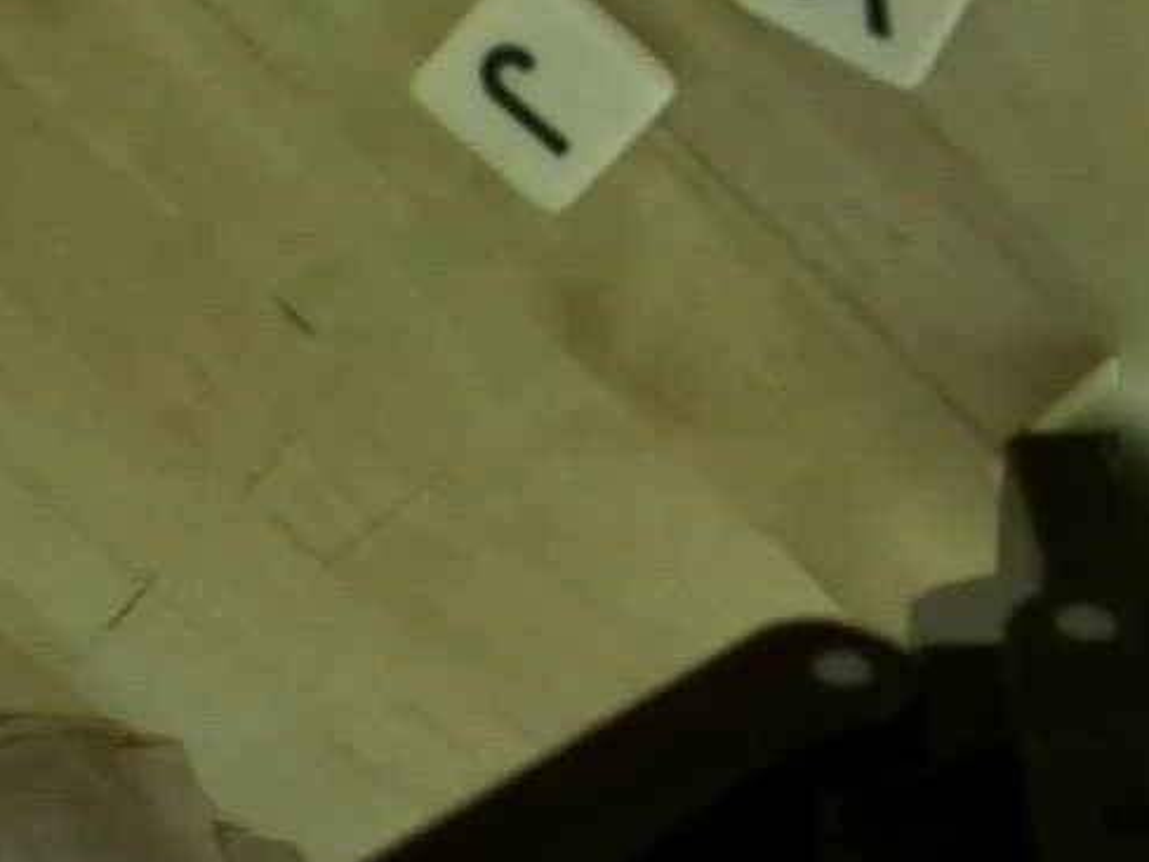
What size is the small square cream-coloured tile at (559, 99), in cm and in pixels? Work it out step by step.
Actual span ~ 1.9 cm
Opposite edges: (465, 17), (621, 153)
Span in the image = sqrt((621 - 465)**2 + (153 - 17)**2) = 207 px
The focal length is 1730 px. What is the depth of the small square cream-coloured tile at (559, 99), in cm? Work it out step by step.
Depth = focal length * actual span / span in the image = 1730 * 1.9 / 207 = 15.9 cm
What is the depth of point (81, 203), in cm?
18.3
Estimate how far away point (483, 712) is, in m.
0.213
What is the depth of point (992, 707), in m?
0.125
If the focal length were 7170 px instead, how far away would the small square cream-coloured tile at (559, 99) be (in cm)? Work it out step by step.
Depth = focal length * actual span / span in the image = 7170 * 1.9 / 207 = 65.8 cm
